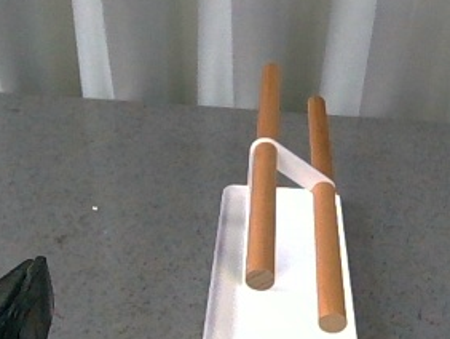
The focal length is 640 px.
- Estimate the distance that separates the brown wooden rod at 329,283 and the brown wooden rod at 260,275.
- 4.8 centimeters
